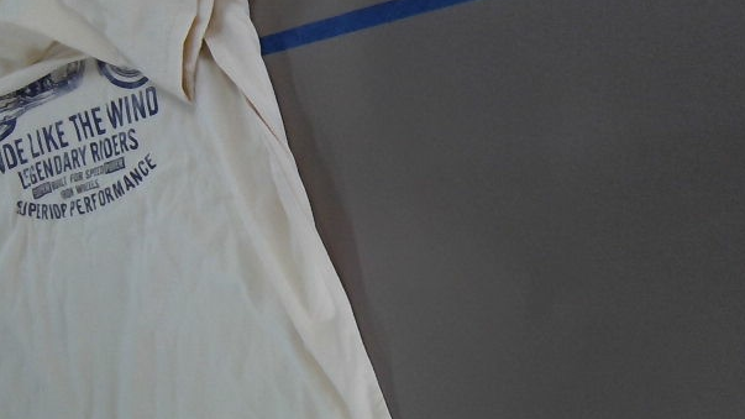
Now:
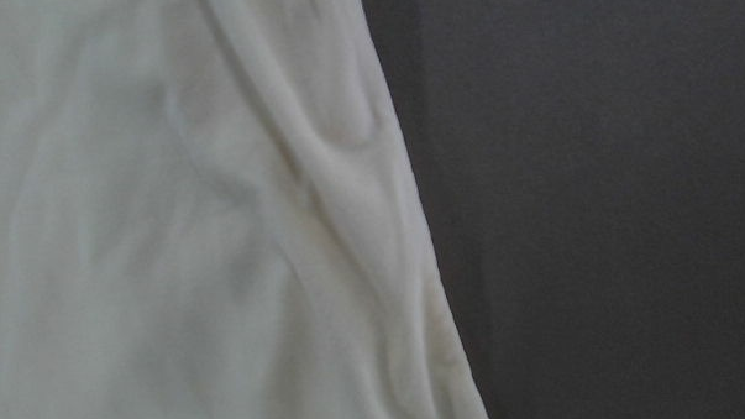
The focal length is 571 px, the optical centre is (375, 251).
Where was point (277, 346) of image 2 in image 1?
[303, 413]
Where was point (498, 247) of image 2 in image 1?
[405, 366]
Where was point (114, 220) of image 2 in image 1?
[223, 346]
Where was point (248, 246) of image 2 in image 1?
[285, 364]
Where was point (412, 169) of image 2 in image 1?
[360, 325]
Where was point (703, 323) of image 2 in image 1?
[508, 409]
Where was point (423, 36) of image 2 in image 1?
[360, 256]
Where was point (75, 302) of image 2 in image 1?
[210, 385]
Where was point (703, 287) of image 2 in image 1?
[507, 391]
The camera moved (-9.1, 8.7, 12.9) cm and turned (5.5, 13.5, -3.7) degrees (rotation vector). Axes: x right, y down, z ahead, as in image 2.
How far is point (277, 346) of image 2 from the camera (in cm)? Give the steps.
Match in image 1: (303, 413)
Lens distortion: small
With the camera's turn undone = (303, 413) rotated by (-5.5, -13.5, 3.7) degrees = (141, 477)
Parallax in x = 141 - 277 = -136 px
Pixels from centre = 141 - 375 = -234 px
Depth = (focal length × move right - pixels from centre × move ahead) / parallax = (571 × (-9.1) - (-234) × 12.9) / (-136) = (-5196.1 - (-3018.6)) / (-136) = -2177.5 / (-136) = 16.0 cm
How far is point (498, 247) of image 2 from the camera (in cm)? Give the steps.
Match in image 1: (405, 366)
Lens distortion: small
With the camera's turn undone = (405, 366) rotated by (-5.5, -13.5, 3.7) degrees = (259, 424)
Parallax in x = 259 - 498 = -239 px
Pixels from centre = 259 - 375 = -116 px
Depth = (focal length × move right - pixels from centre × move ahead) / parallax = (571 × (-9.1) - (-116) × 12.9) / (-239) = (-5196.1 - (-1496.4)) / (-239) = -3699.7 / (-239) = 15.5 cm
